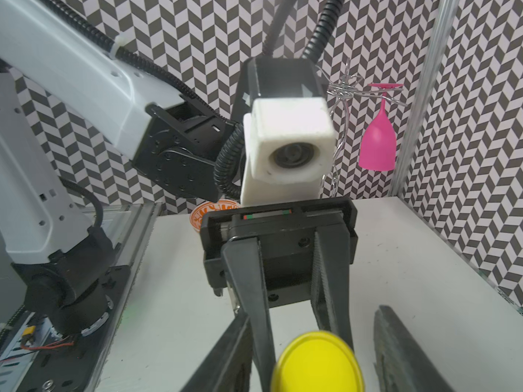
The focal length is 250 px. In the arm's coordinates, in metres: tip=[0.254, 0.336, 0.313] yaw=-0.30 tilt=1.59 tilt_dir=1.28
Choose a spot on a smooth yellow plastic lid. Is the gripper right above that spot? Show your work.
Smooth yellow plastic lid: at (317, 366)
Spot straight below the gripper: (307, 334)
Offset right in the picture ≈ 0.004 m
Offset up in the picture ≈ -0.010 m
Picture right, in the arm's axes = (cos(yaw), sin(yaw)) = (cos(-0.30), sin(-0.30)) = (0.955, -0.296)
Picture up, in the arm's axes = (-sin(yaw), cos(yaw)) = (0.296, 0.955)
Move = offset right × picture right + offset up × picture up = 0.004 × (0.955, -0.296) + (-0.010) × (0.296, 0.955) = (0.001, -0.011) m
Goal = tip + move = (0.254, 0.336) + (0.001, -0.011) = (0.255, 0.325) m
Length of the move = √(0.001² + (-0.011)²) = 0.011 m
Lined up (within 0.02 m)? 0.011 < 0.02, so yes
